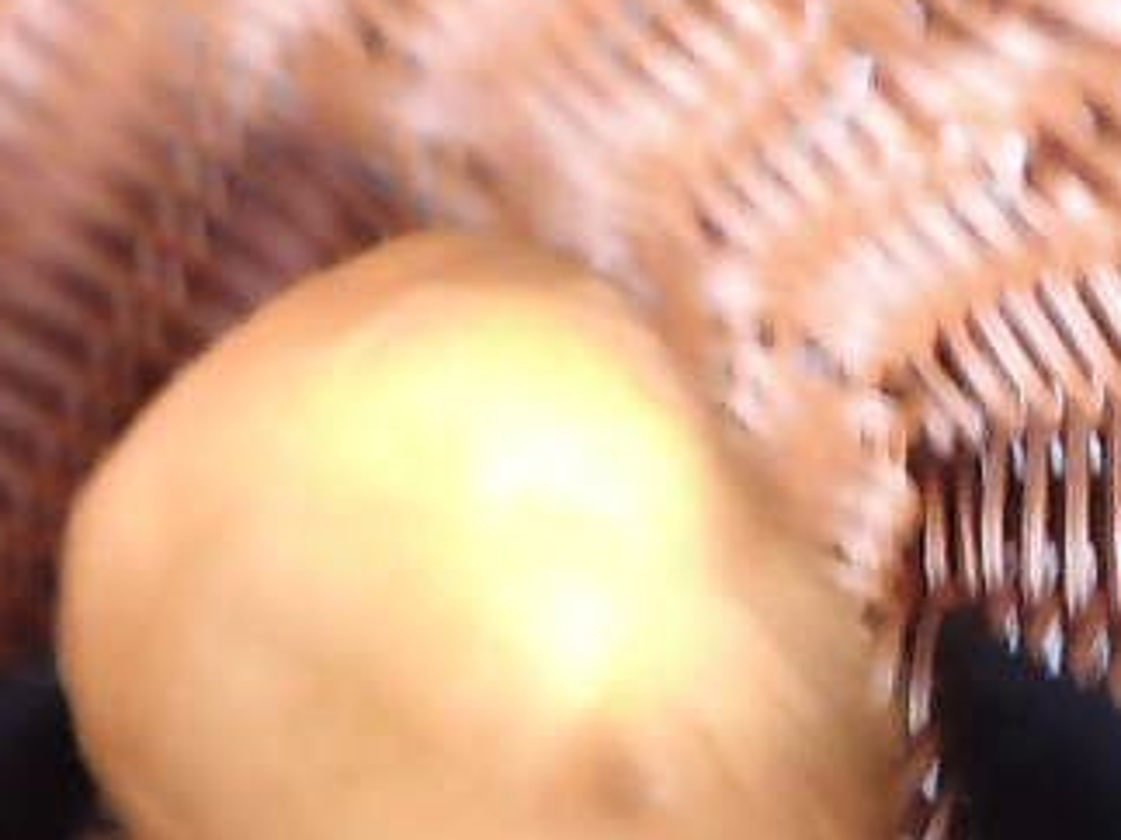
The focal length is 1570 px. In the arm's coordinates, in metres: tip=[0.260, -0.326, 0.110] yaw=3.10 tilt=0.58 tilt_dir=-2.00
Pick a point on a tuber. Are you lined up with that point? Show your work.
Tuber: pixel (501, 699)
Spot straight below the gripper: (525, 668)
Gap right in the image ≈ -0.011 m
Gap up in the image ≈ 0.000 m
Image right, in the arm's axes = (cos(yaw), sin(yaw)) = (cos(3.10), sin(3.10)) = (-0.999, 0.042)
Image up, in the arm's axes = (-sin(yaw), cos(yaw)) = (-0.042, -0.999)
Move = gap right * image right + gap up * image up = -0.011 * (-0.999, 0.042) + 0.000 * (-0.042, -0.999) = (0.011, 0.000) m
Target = tip + move = (0.260, -0.326) + (0.011, 0.000) = (0.271, -0.326) m
Distance to move = sqrt(0.011^2 + 0.000^2) = 0.011 m
Lined up (within 0.02 m)? 0.011 < 0.02, so yes
